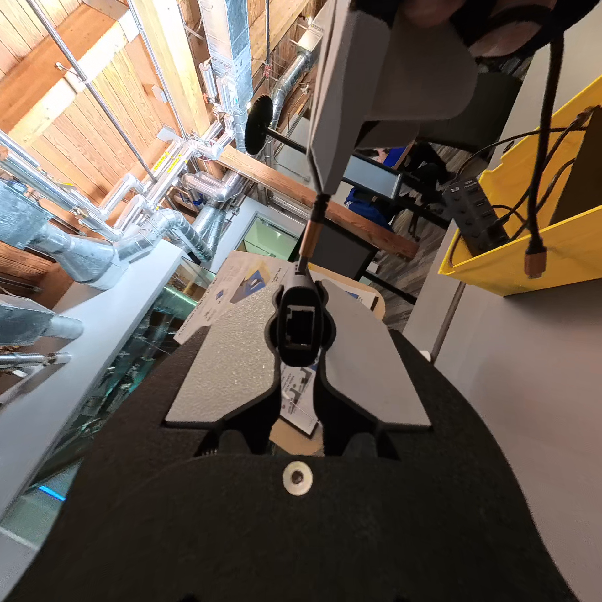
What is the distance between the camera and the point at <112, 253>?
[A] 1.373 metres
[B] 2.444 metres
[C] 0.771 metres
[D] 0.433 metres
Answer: [B] 2.444 metres
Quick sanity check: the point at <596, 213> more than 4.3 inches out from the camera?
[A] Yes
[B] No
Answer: [A] Yes
